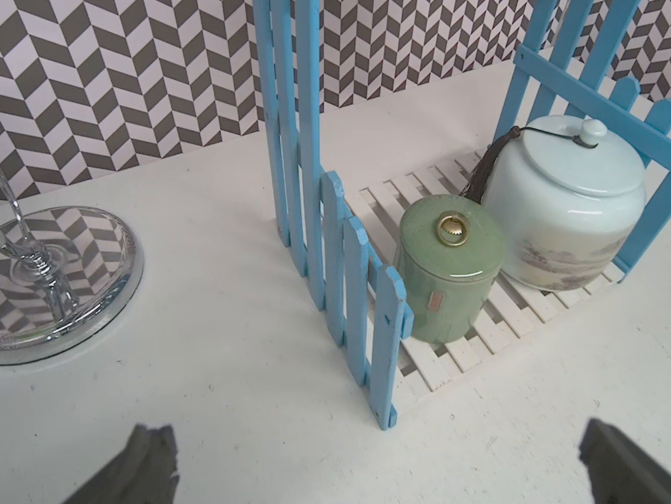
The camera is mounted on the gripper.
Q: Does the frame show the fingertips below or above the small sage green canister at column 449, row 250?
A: Below.
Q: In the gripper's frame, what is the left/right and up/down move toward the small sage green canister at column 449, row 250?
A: Right 6.8 cm / down 8.9 cm.
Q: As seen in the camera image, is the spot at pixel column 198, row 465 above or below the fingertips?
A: Below.
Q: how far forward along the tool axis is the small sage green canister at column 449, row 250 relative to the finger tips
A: Approx. 20.3 cm.
